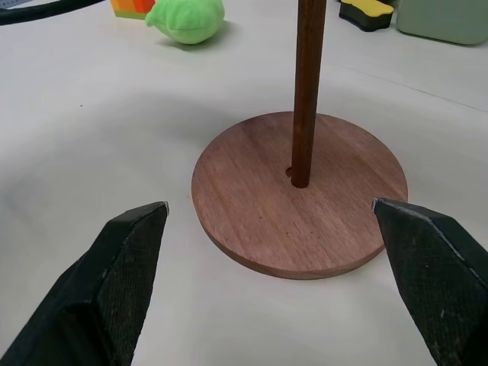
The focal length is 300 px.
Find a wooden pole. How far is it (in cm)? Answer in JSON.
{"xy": [299, 152], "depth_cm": 17.4}
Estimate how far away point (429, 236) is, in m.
0.073
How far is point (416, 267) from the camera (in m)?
0.077
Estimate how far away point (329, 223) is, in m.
0.173
